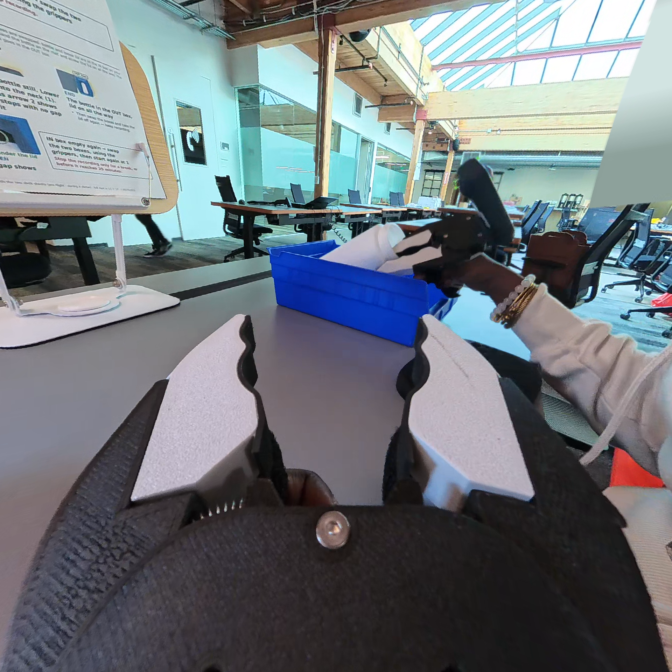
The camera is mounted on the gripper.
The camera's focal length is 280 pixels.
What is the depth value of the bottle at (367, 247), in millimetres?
416 mm
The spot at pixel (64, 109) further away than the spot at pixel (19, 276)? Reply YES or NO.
NO
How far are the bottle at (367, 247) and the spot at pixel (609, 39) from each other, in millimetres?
6877 mm
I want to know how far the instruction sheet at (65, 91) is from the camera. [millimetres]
359 mm
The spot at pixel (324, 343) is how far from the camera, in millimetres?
402 mm
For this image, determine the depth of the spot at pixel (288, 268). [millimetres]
474 mm
